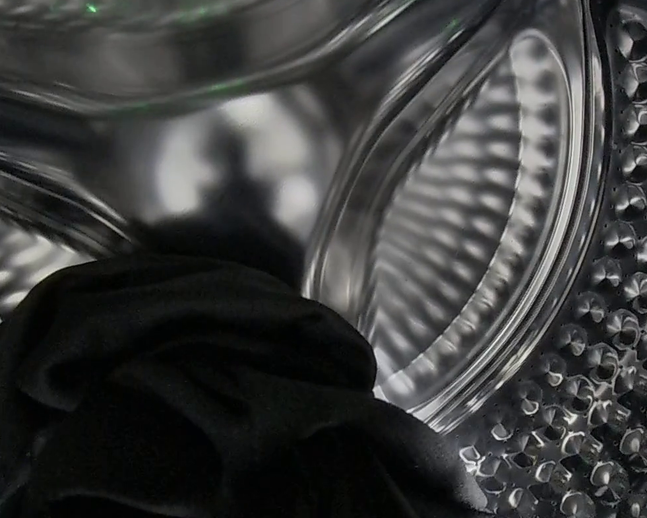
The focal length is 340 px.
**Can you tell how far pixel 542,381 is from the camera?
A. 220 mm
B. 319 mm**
A.

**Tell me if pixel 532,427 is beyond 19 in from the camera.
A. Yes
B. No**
B.

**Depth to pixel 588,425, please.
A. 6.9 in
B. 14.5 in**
A.

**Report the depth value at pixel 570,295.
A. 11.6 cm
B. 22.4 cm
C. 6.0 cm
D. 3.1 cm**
B.

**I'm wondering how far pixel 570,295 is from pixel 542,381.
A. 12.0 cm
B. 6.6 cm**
B.

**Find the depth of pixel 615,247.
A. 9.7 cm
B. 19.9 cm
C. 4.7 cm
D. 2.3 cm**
B.

